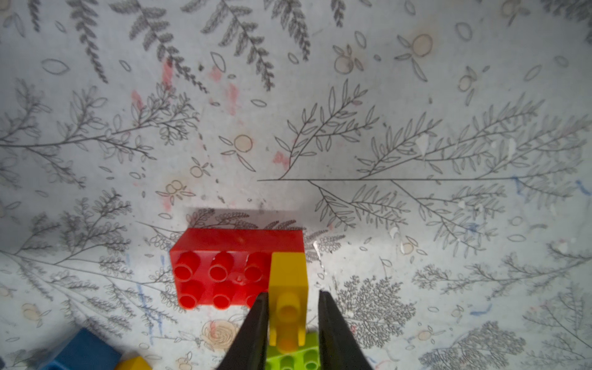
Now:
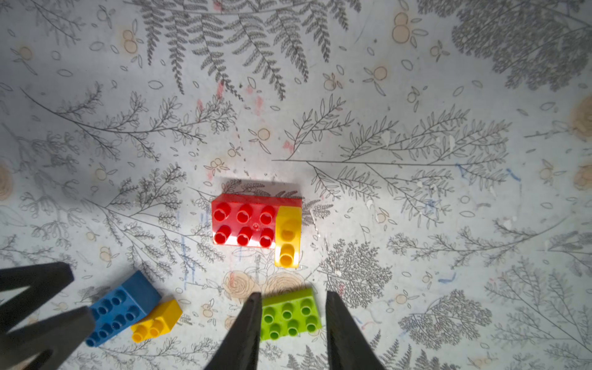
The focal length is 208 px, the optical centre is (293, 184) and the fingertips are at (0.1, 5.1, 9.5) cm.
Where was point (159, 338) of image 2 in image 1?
out of view
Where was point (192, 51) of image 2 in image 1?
[110, 5]
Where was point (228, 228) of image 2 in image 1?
[200, 283]
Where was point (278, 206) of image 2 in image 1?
[271, 251]
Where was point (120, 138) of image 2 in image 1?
[14, 156]
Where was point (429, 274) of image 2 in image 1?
[461, 307]
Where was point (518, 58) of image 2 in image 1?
out of view
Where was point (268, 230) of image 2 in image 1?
[257, 286]
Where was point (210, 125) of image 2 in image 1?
[158, 131]
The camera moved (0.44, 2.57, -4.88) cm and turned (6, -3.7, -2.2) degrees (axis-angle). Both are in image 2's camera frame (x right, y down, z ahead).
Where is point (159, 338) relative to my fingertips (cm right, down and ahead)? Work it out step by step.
Match in image 1: out of view, so can't triangulate
Estimated depth ≈ 20.0 cm
Right of the camera ≈ -12.9 cm
Down from the camera ≈ 13.9 cm
From the fingertips = (right, down, depth) - fingertips = (-12.9, 13.9, 20.0) - (0.1, 5.1, 9.5) = (-13.0, 8.8, 10.5) cm
Between the fingers? no
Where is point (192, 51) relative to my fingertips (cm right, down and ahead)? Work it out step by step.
Match in image 1: (110, 5)
Lens distortion: small
With the camera's turn undone = (110, 5) rotated by (-6, 3.7, 2.2) degrees = (151, 42)
Disparity in x = 151 - 192 = -41 px
Pixels from centre = 151 - 293 = -142 px
Depth = (focal length · move right - pixels from centre · move ahead) / disparity = (208 · 0.44 - (-142) · (-4.88)) / (-41) = (91.52 - 692.96) / (-41) = -601.44 / (-41) = 14.7 cm
Right of the camera ≈ -7.1 cm
Down from the camera ≈ -8.8 cm
From the fingertips = (right, down, depth) - fingertips = (-7.1, -8.8, 14.7) - (0.1, 5.1, 9.5) = (-7.2, -13.9, 5.2) cm
Between the fingers? no
